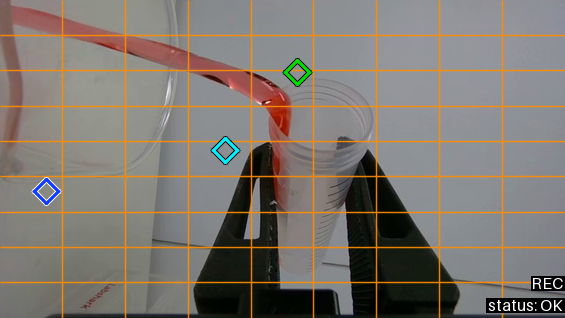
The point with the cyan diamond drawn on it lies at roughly 371 mm from the camera.
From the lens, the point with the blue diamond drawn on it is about 191 mm away.
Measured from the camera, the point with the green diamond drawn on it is 358 mm away.
